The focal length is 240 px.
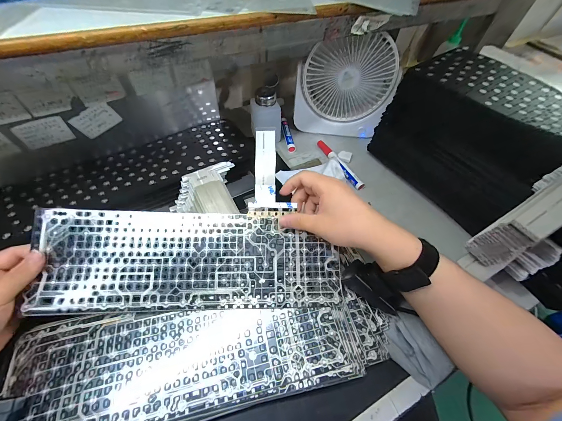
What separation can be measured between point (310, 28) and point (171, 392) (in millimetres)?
426

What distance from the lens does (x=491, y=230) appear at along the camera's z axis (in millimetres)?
274

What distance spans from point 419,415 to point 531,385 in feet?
0.865

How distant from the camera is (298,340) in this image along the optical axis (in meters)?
0.280

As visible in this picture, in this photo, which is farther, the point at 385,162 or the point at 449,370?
the point at 385,162

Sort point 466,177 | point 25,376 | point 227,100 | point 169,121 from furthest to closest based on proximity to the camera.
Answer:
point 227,100 > point 169,121 > point 466,177 > point 25,376

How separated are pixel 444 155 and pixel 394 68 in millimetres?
176

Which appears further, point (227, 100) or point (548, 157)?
point (227, 100)

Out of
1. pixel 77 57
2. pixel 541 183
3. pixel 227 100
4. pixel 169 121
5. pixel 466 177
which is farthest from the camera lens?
pixel 227 100

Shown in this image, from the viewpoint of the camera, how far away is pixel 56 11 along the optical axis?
0.740 feet

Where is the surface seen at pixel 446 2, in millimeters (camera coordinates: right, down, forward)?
(239, -300, 348)

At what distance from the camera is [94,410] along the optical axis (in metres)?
0.236

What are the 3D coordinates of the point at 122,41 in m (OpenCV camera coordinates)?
(-0.141, -0.150, 0.215)

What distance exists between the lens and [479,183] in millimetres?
346

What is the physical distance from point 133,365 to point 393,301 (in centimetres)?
31.5

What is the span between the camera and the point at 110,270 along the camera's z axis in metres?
0.290

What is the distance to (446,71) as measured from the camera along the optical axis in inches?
14.62

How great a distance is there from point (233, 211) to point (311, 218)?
5.04 inches

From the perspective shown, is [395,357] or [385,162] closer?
[395,357]

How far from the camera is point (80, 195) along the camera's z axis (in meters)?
0.367

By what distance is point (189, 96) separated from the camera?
1.413 feet

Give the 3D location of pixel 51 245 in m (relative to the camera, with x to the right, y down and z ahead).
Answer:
(-0.271, 0.041, 0.285)

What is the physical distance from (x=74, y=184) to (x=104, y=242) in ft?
0.534
